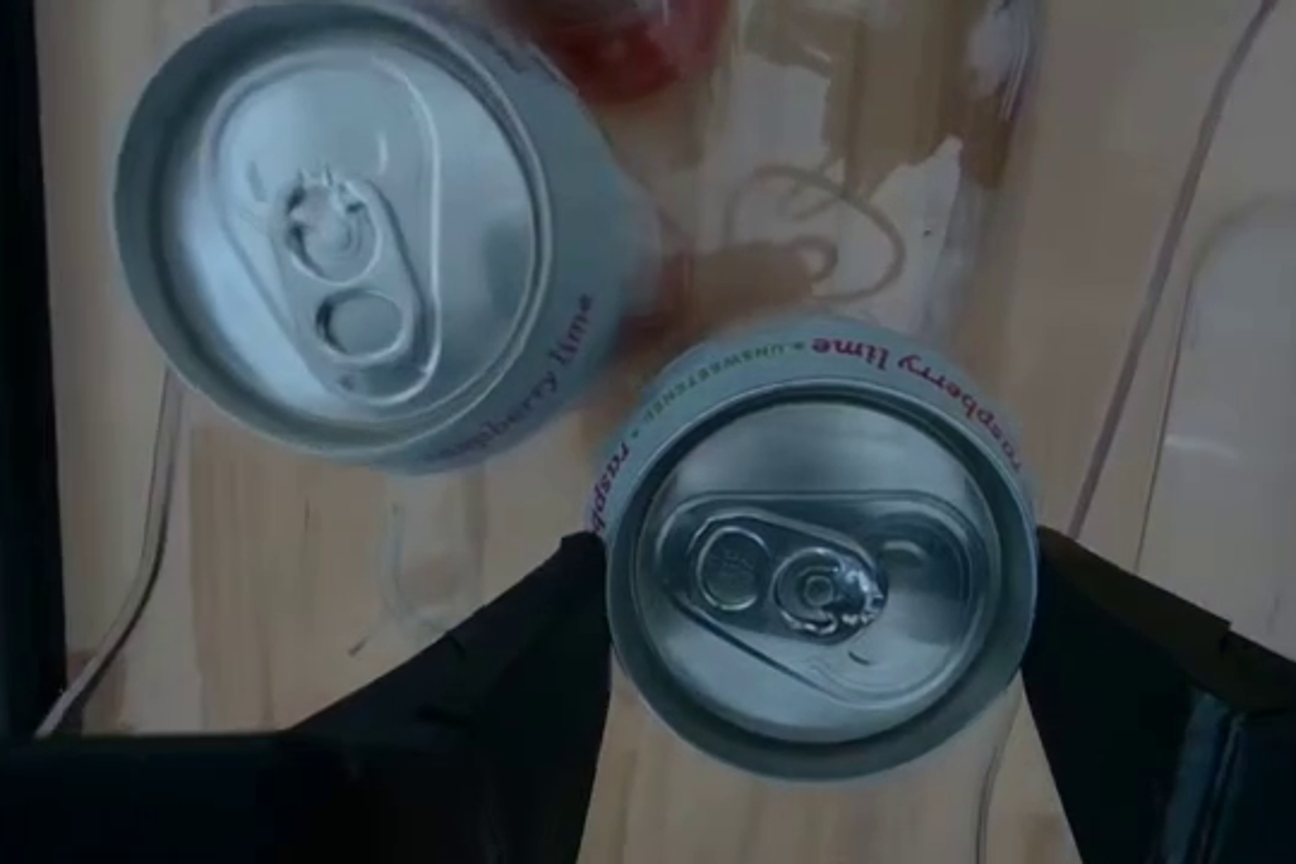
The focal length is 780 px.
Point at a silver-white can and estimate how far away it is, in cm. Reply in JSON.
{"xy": [814, 517], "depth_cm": 9.2}
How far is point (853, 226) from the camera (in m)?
0.207
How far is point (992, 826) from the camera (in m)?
0.236
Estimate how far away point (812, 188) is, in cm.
20.6
